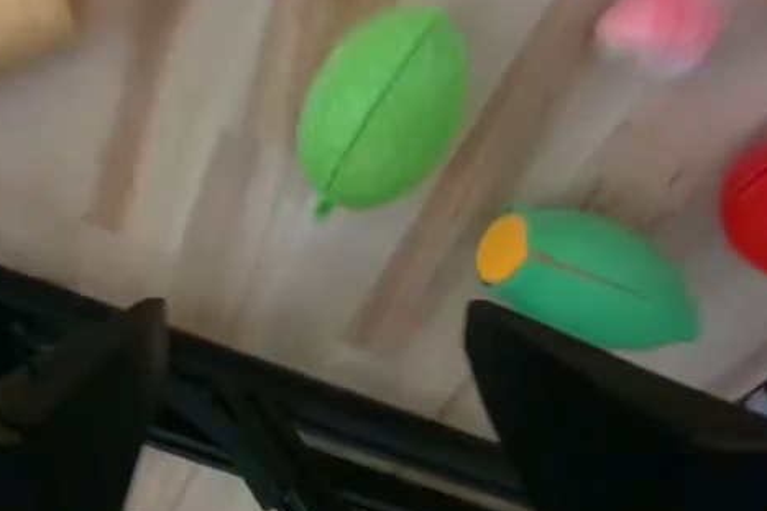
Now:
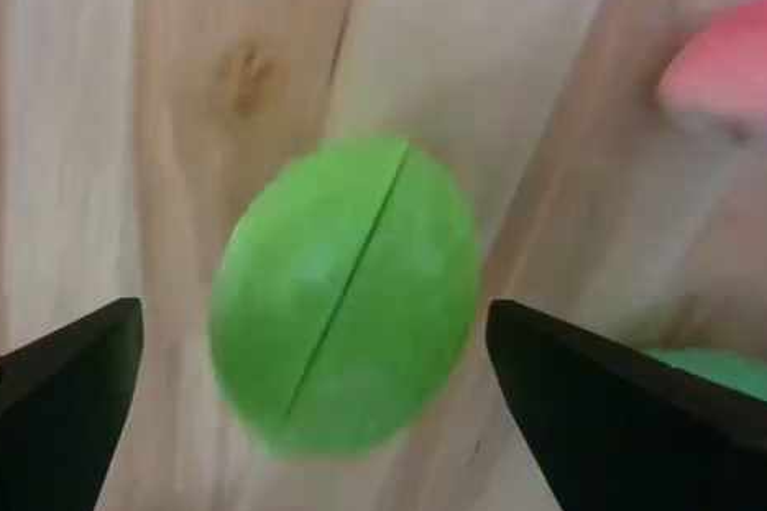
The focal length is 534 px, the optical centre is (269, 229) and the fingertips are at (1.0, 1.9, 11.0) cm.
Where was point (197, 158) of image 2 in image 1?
[310, 15]
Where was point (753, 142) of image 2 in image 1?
[638, 64]
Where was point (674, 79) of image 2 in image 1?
[604, 21]
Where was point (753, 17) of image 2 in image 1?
out of view
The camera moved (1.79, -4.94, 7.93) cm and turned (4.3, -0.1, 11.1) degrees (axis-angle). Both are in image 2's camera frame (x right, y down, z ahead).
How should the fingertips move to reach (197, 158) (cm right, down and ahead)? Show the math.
Match in image 1: (310, 15)
Lens distortion: small
Corrected for the turn = (310, 15) rotated by (-4.3, 0.1, -11.1) degrees = (273, 56)
Disparity in y = 56 - 158 = -102 px
Pixels from centre = 56 - 229 = -173 px
Depth = (focal length · move down - pixels from centre · move ahead) / disparity = (534 · (-4.94) - (-173) · 7.93) / (-102) = (-2637.96 - (-1371.89)) / (-102) = -1266.07 / (-102) = 12.4 cm
Right of the camera = (x - centre x) · depth / focal length = (197 - 269) · 12.4 / 534 = -1.7 cm
Down from the camera = (y - centre y) · depth / focal length = (158 - 229) · 12.4 / 534 = -1.6 cm
Offset = (right, down, depth) - fingertips = (-1.7, -1.6, 12.4) - (1.0, 1.9, 11.0) = (-2.7, -3.5, 1.4) cm
Between the fingers? no
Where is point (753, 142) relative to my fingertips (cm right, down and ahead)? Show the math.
Match in image 1: (638, 64)
Lens distortion: small
Corrected for the turn = (638, 64) rotated by (-4.3, 0.1, -11.1) degrees = (596, 41)
Disparity in x = 596 - 753 = -157 px
Pixels from centre = 596 - 269 = 327 px
Depth = (focal length · move right - pixels from centre · move ahead) / disparity = (534 · 1.79 - 327 · 7.93) / (-157) = (955.86 - 2593.11) / (-157) = -1637.25 / (-157) = 10.4 cm
Right of the camera ≈ 9.6 cm
Down from the camera ≈ -1.7 cm
Offset = (right, down, depth) - fingertips = (9.6, -1.7, 10.4) - (1.0, 1.9, 11.0) = (8.6, -3.6, -0.6) cm
Between the fingers? no
